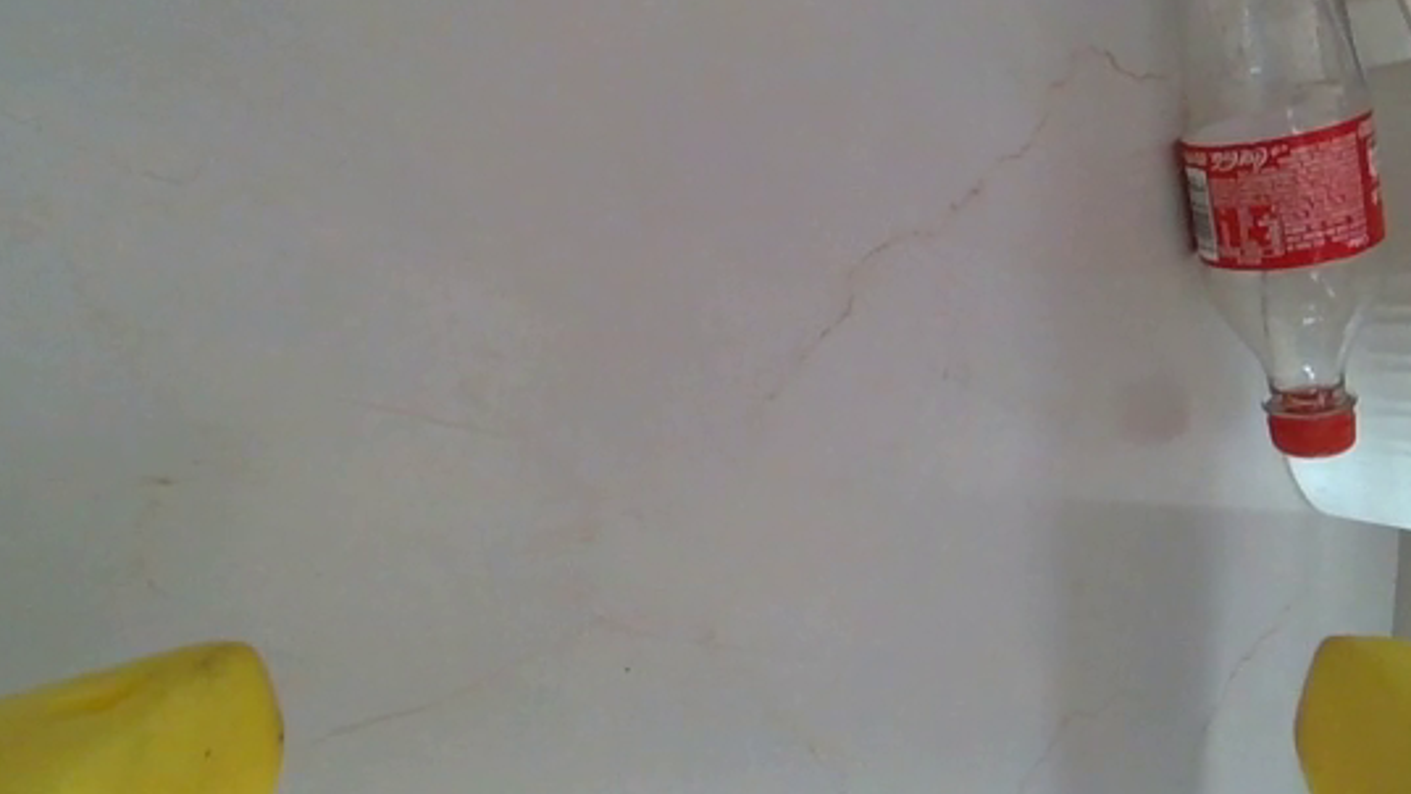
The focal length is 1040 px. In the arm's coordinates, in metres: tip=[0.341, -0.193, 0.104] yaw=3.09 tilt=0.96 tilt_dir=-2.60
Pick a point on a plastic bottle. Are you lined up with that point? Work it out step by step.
Plastic bottle: pixel (1278, 145)
Going straight down, the gripper lands at: (333, 565)
Error right in the image ≈ 0.279 m
Error up in the image ≈ 0.090 m
Image right, in the arm's axes = (cos(yaw), sin(yaw)) = (cos(3.09), sin(3.09)) = (-0.999, 0.052)
Image up, in the arm's axes = (-sin(yaw), cos(yaw)) = (-0.052, -0.999)
Move = error right × image right + error up × image up = 0.279 × (-0.999, 0.052) + 0.090 × (-0.052, -0.999) = (-0.283, -0.075) m
Target = tip + move = (0.341, -0.193) + (-0.283, -0.075) = (0.058, -0.268) m
Distance to move = √((-0.283)² + (-0.075)²) = 0.293 m
Lined up (within 0.02 m)? 0.293 ≥ 0.02, so no
